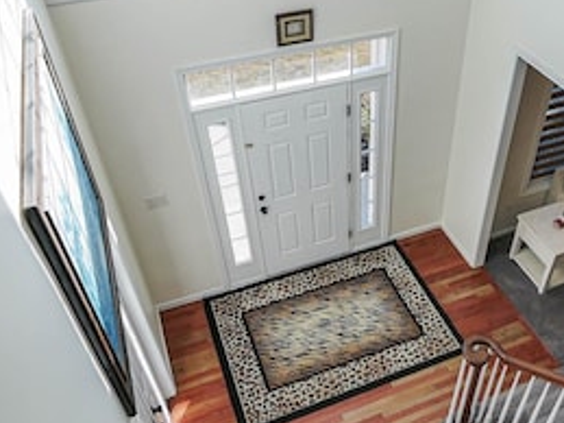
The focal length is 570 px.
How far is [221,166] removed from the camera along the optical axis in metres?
4.30

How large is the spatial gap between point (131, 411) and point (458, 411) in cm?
195

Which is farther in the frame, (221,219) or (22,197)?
(221,219)

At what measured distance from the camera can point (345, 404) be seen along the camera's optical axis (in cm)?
398

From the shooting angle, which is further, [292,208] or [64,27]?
[292,208]

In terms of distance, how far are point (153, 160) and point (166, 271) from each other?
3.33 ft

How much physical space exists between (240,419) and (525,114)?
10.6 feet

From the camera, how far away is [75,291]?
1810mm

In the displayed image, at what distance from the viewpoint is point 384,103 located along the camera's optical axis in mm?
4297

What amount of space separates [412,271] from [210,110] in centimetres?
223

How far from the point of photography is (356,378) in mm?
4121

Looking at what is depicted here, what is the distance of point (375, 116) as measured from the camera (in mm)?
4386

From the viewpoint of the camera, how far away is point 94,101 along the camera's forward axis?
3.67 meters

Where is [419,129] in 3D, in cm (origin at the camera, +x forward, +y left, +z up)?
(452, -114, 66)

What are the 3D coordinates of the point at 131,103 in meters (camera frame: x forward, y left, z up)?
(3.74, 0.90, 0.67)

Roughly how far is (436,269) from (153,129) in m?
2.63

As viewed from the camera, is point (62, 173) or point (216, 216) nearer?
point (62, 173)

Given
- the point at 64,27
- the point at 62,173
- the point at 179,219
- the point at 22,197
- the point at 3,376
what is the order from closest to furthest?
the point at 3,376, the point at 22,197, the point at 62,173, the point at 64,27, the point at 179,219

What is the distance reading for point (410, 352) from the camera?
424cm

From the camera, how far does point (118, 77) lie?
3619mm

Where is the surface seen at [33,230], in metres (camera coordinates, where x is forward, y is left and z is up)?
(1.58, 0.62, -0.05)

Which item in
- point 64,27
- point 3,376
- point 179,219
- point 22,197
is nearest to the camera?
point 3,376

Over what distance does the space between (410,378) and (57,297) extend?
2957 mm
